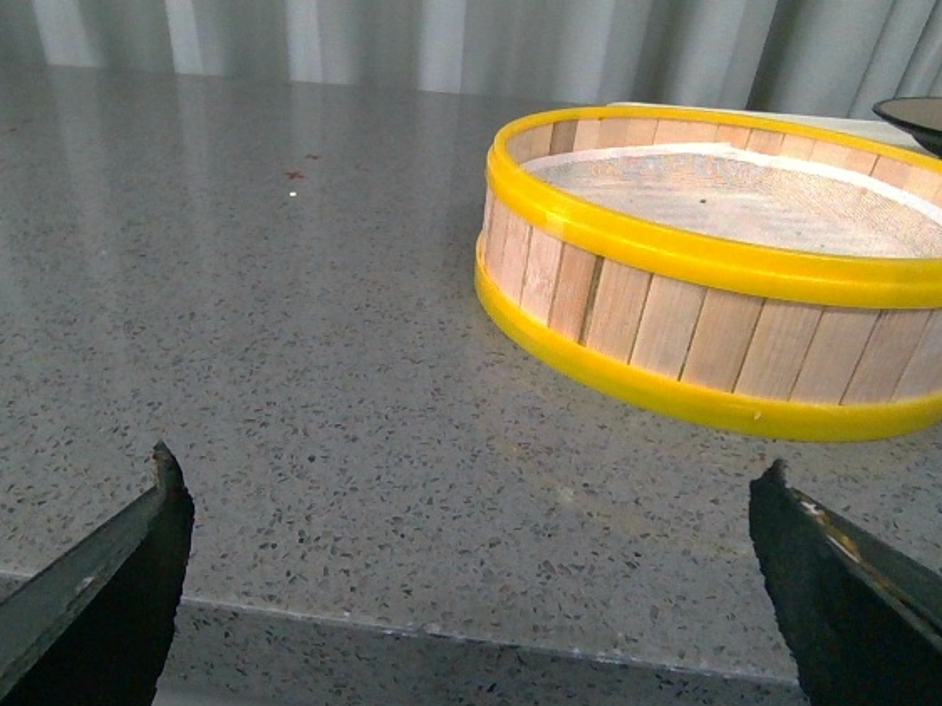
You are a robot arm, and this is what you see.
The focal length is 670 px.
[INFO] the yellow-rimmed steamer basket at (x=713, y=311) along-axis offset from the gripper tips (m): 0.12
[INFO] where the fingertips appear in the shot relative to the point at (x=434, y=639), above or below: above
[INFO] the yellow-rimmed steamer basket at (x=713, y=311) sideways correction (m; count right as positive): 0.09
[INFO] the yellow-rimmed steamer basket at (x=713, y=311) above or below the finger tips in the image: above
